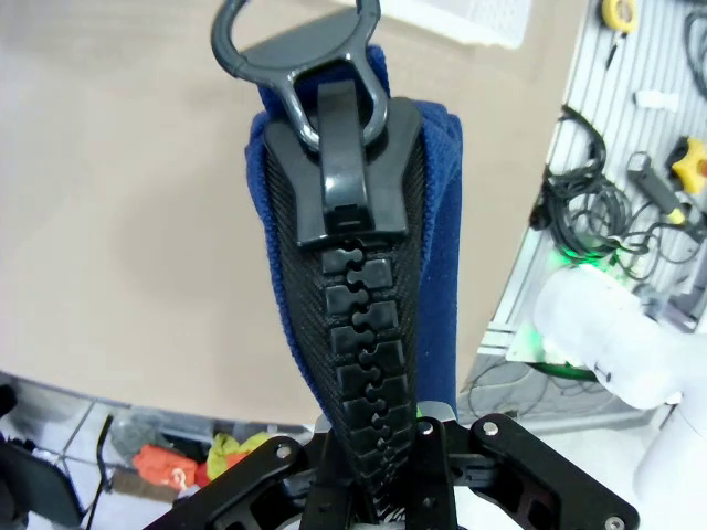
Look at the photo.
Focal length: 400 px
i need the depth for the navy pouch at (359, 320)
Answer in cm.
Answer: 7.4 centimeters
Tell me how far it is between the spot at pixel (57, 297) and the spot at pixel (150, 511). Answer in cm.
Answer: 188.4 centimeters
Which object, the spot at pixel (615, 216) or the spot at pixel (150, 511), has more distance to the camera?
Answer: the spot at pixel (150, 511)
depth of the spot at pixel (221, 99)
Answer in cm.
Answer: 29.1 centimeters
